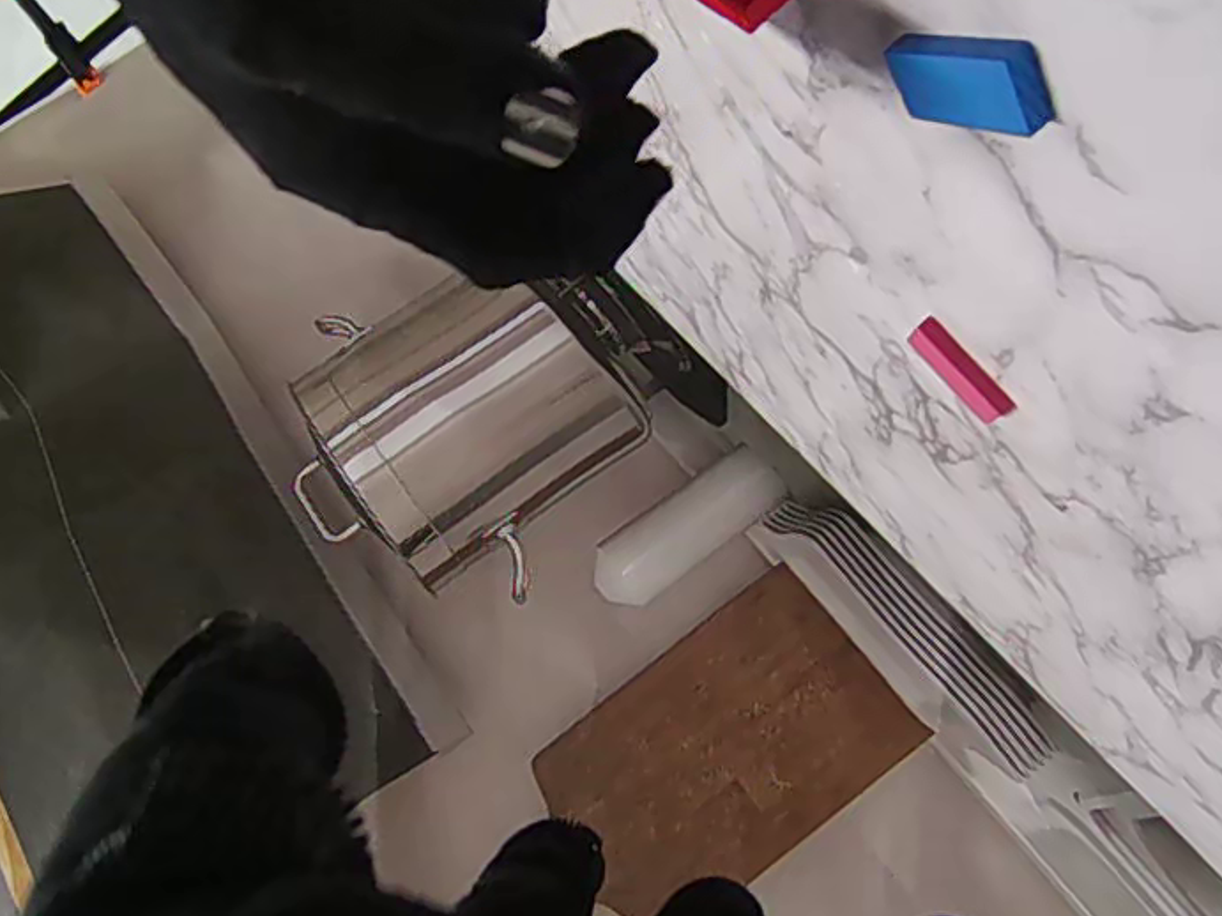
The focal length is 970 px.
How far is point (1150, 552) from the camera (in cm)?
33.3
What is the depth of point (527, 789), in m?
0.70
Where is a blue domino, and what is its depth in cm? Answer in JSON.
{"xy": [969, 82], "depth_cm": 21.9}
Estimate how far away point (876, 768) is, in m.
0.66
